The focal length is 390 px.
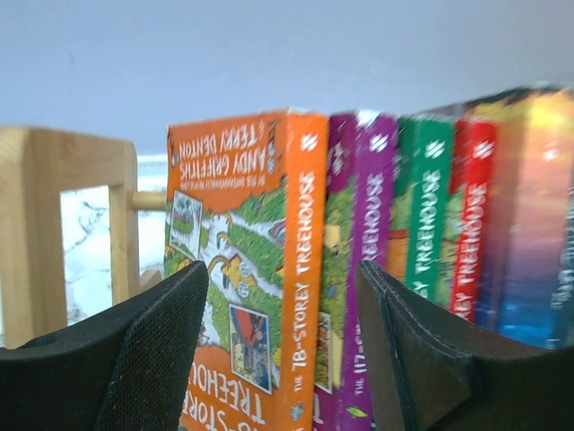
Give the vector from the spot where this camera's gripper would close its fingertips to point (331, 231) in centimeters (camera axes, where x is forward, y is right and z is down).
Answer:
(3.1, 2.3, -1.3)

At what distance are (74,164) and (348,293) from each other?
0.14 metres

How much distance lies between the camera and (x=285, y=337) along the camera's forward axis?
0.590ft

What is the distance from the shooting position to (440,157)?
0.17 m

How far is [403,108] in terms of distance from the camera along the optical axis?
48.1 centimetres

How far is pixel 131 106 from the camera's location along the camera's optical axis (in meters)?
0.43

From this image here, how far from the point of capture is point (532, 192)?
0.15m

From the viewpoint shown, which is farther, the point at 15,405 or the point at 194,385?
the point at 194,385

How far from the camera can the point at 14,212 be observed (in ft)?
0.49

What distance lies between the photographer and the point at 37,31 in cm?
35.2

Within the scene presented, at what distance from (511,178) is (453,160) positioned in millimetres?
25

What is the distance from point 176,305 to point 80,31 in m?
0.35

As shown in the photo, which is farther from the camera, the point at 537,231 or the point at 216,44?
the point at 216,44

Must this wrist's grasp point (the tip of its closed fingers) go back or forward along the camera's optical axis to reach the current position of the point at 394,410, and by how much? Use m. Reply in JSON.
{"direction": "back", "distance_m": 0.059}

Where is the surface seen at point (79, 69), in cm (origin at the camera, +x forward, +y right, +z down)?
(38.5, -20.2, -14.2)

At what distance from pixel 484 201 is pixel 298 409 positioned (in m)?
0.13

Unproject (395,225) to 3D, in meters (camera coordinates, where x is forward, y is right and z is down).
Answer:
(0.174, 0.049, 0.005)

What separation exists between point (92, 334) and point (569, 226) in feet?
0.65

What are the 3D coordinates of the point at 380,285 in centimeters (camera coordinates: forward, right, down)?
(11.2, 2.7, 2.0)

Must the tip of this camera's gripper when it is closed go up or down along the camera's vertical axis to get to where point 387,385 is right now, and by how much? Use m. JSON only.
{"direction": "down", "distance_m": 0.022}

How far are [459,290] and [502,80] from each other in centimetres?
40.3

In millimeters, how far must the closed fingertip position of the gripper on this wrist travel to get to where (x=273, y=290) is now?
36

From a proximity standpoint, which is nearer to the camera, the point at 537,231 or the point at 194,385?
the point at 537,231

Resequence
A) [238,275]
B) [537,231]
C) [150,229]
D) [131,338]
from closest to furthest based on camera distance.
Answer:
1. [131,338]
2. [537,231]
3. [238,275]
4. [150,229]

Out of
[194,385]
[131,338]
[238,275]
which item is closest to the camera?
[131,338]

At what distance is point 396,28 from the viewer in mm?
396

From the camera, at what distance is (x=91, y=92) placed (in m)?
0.41
